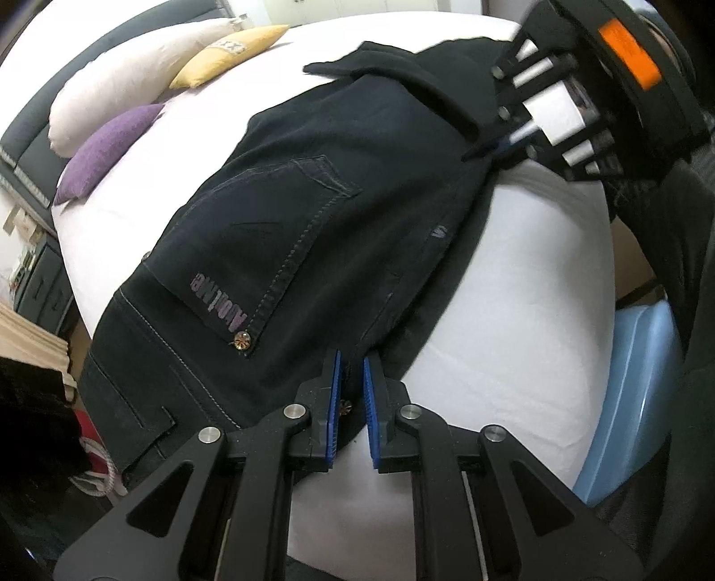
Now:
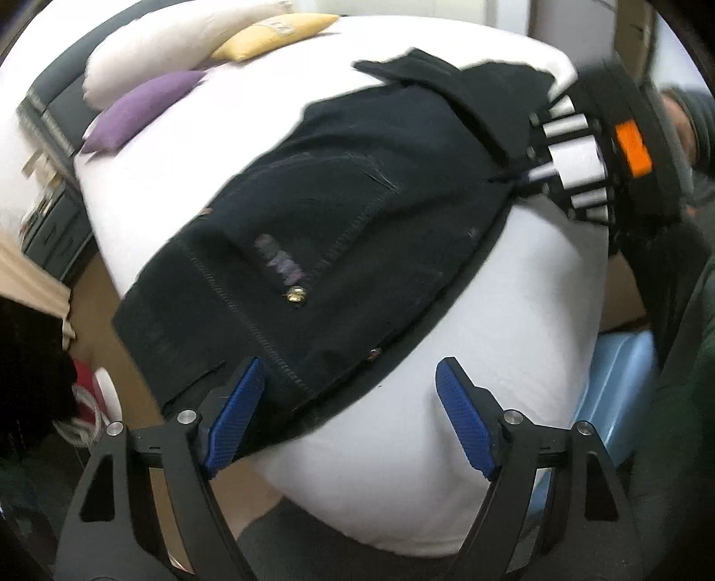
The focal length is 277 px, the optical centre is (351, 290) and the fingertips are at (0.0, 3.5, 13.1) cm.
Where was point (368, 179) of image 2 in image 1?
[316, 186]
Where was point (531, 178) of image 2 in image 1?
[512, 144]
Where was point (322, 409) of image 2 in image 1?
[296, 470]
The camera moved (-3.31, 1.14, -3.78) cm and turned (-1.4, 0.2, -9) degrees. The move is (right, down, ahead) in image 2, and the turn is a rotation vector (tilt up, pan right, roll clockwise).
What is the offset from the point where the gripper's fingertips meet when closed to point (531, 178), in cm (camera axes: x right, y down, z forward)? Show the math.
Match in image 1: (512, 144)
Lens distortion: too large to triangulate
Depth ≈ 19.4 cm
Right of the camera ≈ 16.1 cm
Down from the camera ≈ -10.0 cm
From the fingertips = (right, down, depth) − fingertips = (16.1, -10.0, 19.4) − (0.0, 3.5, 13.1) = (16.1, -13.5, 6.3) cm
If I closed now, would that point be between the fingertips? no
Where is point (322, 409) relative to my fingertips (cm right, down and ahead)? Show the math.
Match in image 1: (296, 470)
Lens distortion: too large to triangulate
Depth ≈ 15.7 cm
Right of the camera ≈ -1.7 cm
Down from the camera ≈ 7.2 cm
From the fingertips = (right, down, depth) − fingertips = (-1.7, 7.2, 15.7) − (0.0, 3.5, 13.1) = (-1.7, 3.7, 2.6) cm
If I closed now, would that point be between the fingertips? no
